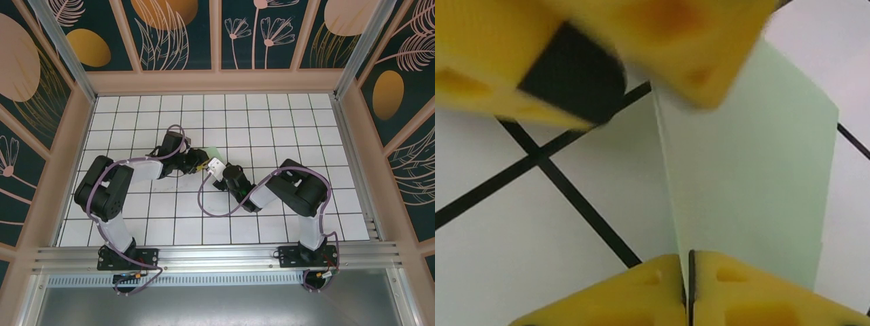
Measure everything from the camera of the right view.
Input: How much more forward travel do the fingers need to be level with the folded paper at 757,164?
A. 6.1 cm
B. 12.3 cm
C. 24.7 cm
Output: A
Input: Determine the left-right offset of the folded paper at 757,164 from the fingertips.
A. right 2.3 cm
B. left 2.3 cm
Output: A
